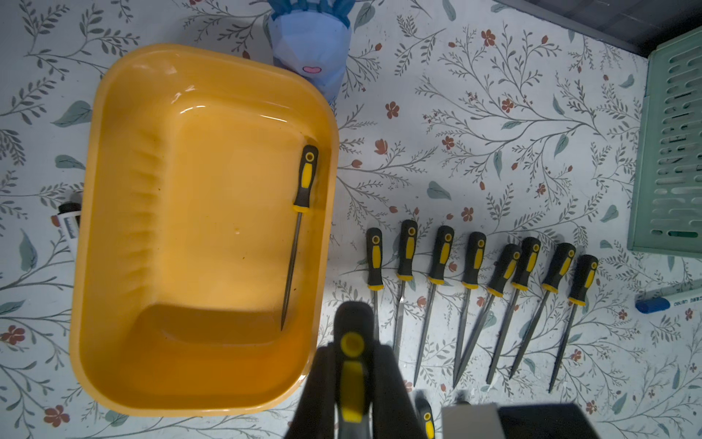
The distance between the camera and the point at (369, 113) comes out to 262 millimeters.
From the look of it, the point at (263, 292) is 245 millimeters from the camera.
The straight-line distance between the point at (339, 81) and the point at (263, 292) is 198 millimeters.
The straight-line distance between the point at (610, 411) and the point at (243, 380) is 484 millimeters.
